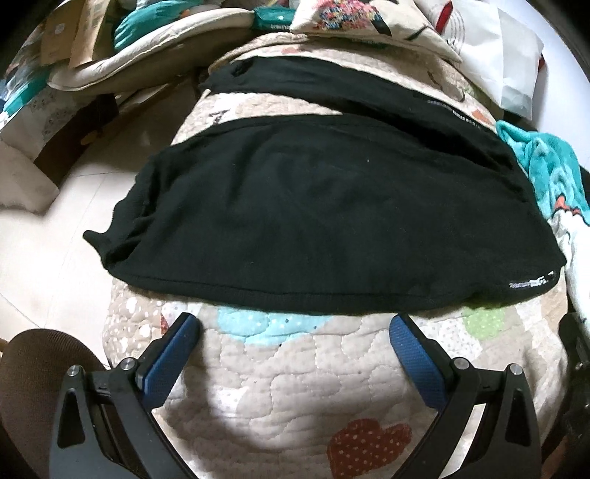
> What's the depth of the surface at [153, 265] in this frame? A rough figure will do.
118 millimetres
> How far from the camera would you say the surface at [403, 151] is? A rough figure will do.
185 millimetres
> Find the distance between the surface at [162, 134] and the surface at [153, 265]. A rough figure will do.
876 millimetres
> how far the surface at [379, 261] from the surface at [327, 191]
A rough figure will do.
58 millimetres
> For this image, determine the depth of the surface at [379, 261]. A rough figure will do.
124 millimetres
> For this image, determine the depth of the surface at [298, 262]. A rough figure will do.
121 millimetres
> The surface at [298, 266] and the surface at [162, 134]: which is further from the camera?
The surface at [162, 134]
> Need depth of the surface at [327, 191] from the camera. A rough figure will do.
146 millimetres
